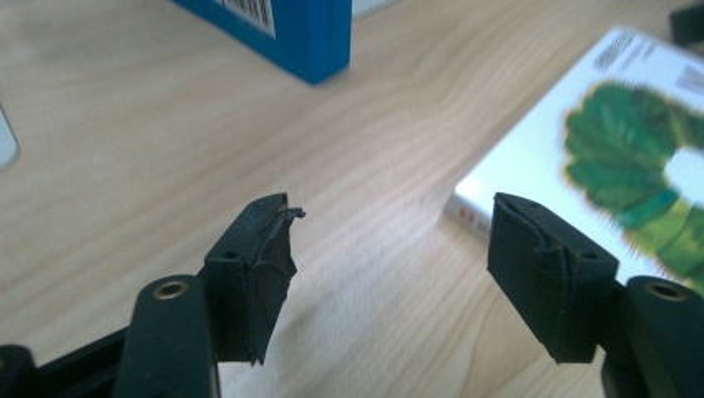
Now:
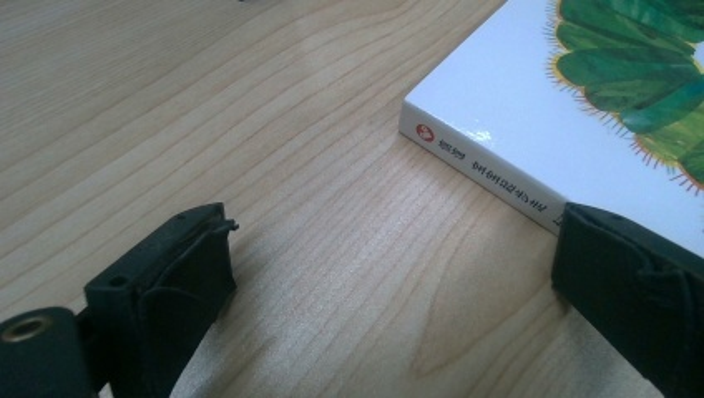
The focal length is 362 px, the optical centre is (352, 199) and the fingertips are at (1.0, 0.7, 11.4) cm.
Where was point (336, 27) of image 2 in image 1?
[391, 114]
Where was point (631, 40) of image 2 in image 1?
[620, 154]
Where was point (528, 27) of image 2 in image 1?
[545, 137]
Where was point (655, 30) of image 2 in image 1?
[636, 147]
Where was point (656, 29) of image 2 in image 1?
[637, 146]
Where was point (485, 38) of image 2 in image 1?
[513, 144]
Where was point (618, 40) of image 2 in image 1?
[610, 153]
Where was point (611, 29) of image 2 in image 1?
[605, 143]
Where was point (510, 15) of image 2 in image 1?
[531, 126]
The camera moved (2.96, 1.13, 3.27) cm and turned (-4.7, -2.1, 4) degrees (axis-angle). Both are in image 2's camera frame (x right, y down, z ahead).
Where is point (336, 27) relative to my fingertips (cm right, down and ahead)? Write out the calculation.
Match in image 1: (391, 114)
Lens distortion: small
Without the rotation = (391, 114) rotated by (4.7, 2.1, -4) degrees = (398, 78)
Shift in x = 398 - 336 = 62 px
Pixels from centre = 398 - 352 = 46 px
Depth = (focal length · move right - pixels from centre · move ahead) / shift = (362 · 2.96 - 46 · 3.27) / 62 = (1071.52 - 150.42) / 62 = 921.1 / 62 = 14.9 cm
Right of the camera = (x - centre x) · depth / focal length = (336 - 352) · 14.9 / 362 = -0.7 cm
Down from the camera = (y - centre y) · depth / focal length = (27 - 199) · 14.9 / 362 = -7.1 cm
Offset = (right, down, depth) - fingertips = (-0.7, -7.1, 14.9) - (1.0, 0.7, 11.4) = (-1.7, -7.8, 3.5) cm
Between the fingers? no
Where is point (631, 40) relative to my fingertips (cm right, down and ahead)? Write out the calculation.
Match in image 1: (620, 154)
Lens distortion: small
Without the rotation = (620, 154) rotated by (4.7, 2.1, -4) degrees = (641, 102)
Shift in y = 102 - 40 = 62 px
Pixels from centre = 102 - 199 = -97 px
Depth = (focal length · move down - pixels from centre · move ahead) / shift = (362 · 1.13 - (-97) · 3.27) / 62 = (409.06 - (-317.19)) / 62 = 726.25 / 62 = 11.7 cm
Right of the camera = (x - centre x) · depth / focal length = (631 - 352) · 11.7 / 362 = 9.0 cm
Down from the camera = (y - centre y) · depth / focal length = (40 - 199) · 11.7 / 362 = -5.1 cm
Offset = (right, down, depth) - fingertips = (9.0, -5.1, 11.7) - (1.0, 0.7, 11.4) = (8.0, -5.8, 0.3) cm
Between the fingers? no
